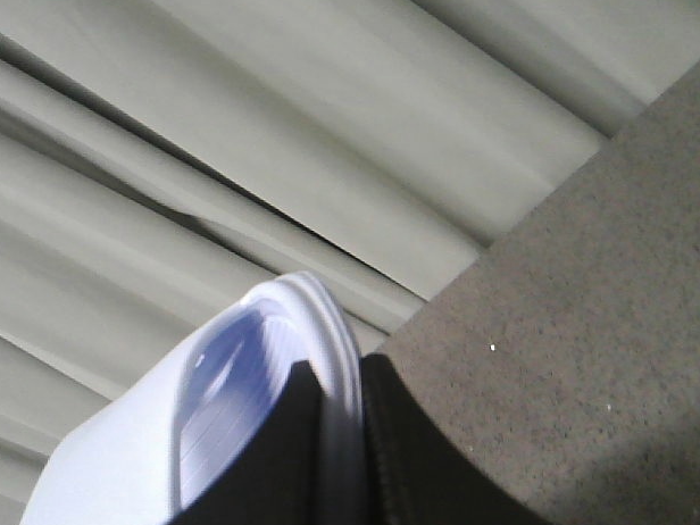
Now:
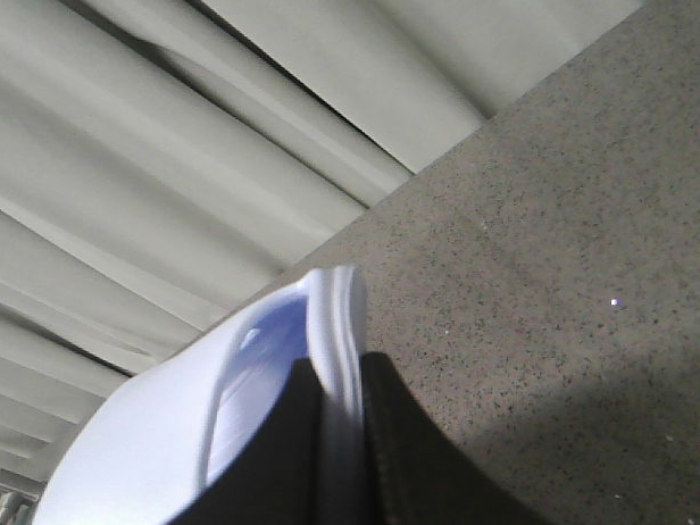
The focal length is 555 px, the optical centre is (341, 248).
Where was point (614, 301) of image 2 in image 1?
[609, 407]
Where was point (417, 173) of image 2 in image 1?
[429, 300]
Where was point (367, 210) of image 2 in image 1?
[388, 337]
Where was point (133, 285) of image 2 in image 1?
hidden
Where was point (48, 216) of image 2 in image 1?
[98, 368]
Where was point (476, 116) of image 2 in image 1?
[476, 248]
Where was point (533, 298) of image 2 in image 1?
[542, 409]
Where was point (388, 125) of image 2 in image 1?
[398, 262]
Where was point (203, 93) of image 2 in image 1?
[237, 248]
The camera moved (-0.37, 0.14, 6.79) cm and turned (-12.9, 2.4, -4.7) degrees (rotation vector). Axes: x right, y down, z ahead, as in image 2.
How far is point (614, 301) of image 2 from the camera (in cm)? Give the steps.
In image 1: (609, 407)
Lens distortion: small
With the camera's turn undone = (609, 407) rotated by (12.9, -2.4, 4.7) degrees = (563, 295)
Parallax in x = 563 - 614 = -51 px
Pixels from centre = 563 - 341 = 222 px
Depth = (focal length * move right - pixels from centre * move ahead) / parallax = (555 * (-0.37) - 222 * 6.79) / (-51) = (-205.35 - 1507.38) / (-51) = -1712.73 / (-51) = 33.6 cm
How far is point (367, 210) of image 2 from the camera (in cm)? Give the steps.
In image 1: (388, 337)
Lens distortion: small
With the camera's turn undone = (388, 337) rotated by (12.9, -2.4, 4.7) degrees = (362, 214)
Parallax in x = 362 - 367 = -5 px, too small to triangulate
Estimated depth ~ 67.0 cm
